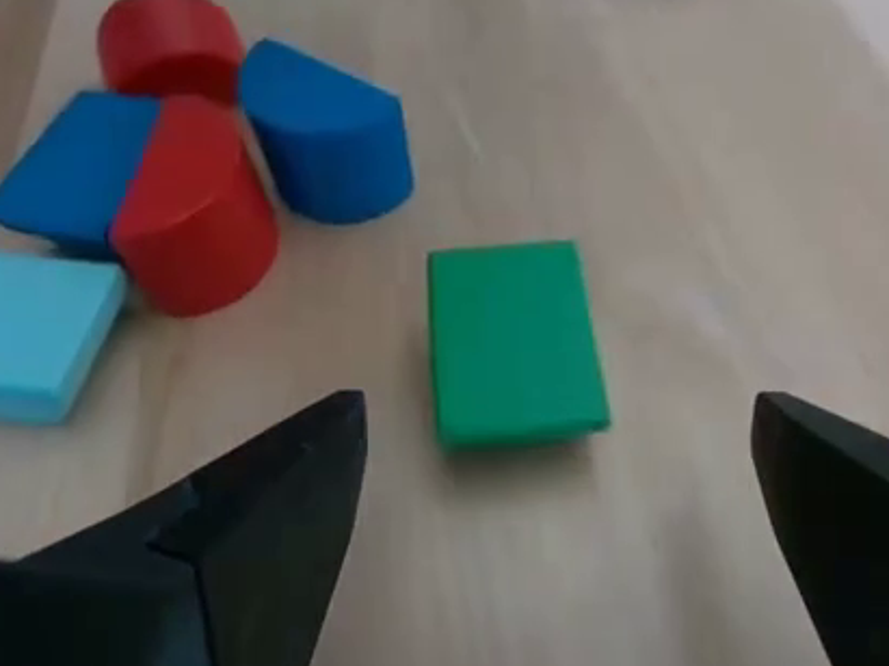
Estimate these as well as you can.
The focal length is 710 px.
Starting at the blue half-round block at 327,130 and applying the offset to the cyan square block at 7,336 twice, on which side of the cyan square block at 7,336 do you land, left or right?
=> left
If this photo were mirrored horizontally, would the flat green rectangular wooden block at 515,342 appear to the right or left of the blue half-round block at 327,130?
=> left
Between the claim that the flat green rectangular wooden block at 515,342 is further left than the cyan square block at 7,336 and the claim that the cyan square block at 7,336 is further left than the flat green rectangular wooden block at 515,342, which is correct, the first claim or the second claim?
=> the second claim
